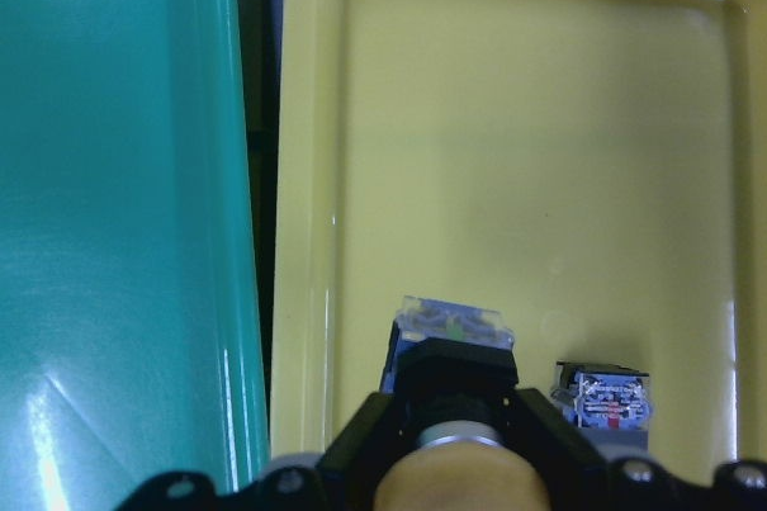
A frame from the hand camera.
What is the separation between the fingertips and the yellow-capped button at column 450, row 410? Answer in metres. 0.021
